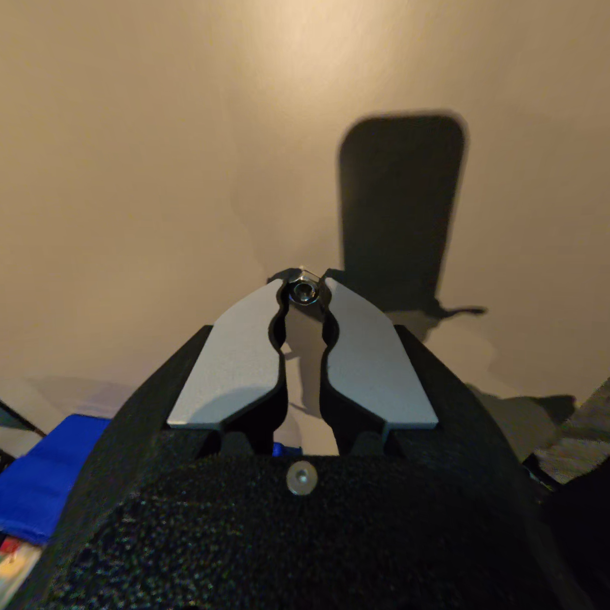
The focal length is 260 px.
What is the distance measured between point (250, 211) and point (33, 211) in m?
0.129

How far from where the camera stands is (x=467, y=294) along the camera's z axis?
0.135 m

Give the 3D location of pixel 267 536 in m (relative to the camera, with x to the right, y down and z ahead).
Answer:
(-0.006, 0.039, 0.043)

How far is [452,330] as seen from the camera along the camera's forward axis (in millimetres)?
150

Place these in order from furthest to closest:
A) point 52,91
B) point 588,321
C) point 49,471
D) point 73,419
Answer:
point 73,419 > point 49,471 > point 588,321 > point 52,91

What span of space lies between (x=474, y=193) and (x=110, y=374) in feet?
1.019

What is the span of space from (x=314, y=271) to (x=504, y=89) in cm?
9.9

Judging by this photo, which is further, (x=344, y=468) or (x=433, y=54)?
(x=433, y=54)

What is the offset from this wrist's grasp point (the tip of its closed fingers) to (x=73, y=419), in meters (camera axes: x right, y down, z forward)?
(-0.274, 0.146, 0.160)

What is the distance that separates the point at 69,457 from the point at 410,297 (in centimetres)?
36.3

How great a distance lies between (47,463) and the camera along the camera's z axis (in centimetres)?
25.9

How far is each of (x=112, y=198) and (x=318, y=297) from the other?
119mm

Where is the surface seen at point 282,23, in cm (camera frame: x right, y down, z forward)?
(-0.8, -9.4, 8.6)

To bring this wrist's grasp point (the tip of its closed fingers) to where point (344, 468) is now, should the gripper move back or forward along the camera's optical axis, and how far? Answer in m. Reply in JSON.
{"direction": "back", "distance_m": 0.092}

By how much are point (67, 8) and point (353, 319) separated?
6.00 inches

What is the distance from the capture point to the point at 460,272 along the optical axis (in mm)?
128

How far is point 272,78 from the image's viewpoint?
0.094 metres

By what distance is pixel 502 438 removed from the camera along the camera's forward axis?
0.062m

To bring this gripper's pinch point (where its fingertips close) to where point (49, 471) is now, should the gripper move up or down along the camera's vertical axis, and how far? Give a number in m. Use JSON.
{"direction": "down", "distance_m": 0.173}

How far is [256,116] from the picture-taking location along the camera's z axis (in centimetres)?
10.2

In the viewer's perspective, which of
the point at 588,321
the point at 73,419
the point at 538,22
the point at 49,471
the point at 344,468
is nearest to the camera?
the point at 344,468

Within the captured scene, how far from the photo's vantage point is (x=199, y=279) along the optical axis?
6.17 inches

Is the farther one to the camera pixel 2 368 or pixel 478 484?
pixel 2 368

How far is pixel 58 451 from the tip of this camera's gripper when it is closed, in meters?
0.332

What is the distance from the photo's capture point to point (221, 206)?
127 mm

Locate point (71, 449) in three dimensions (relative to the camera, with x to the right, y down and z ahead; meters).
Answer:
(-0.247, 0.153, 0.271)

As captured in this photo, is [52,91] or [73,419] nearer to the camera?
[52,91]
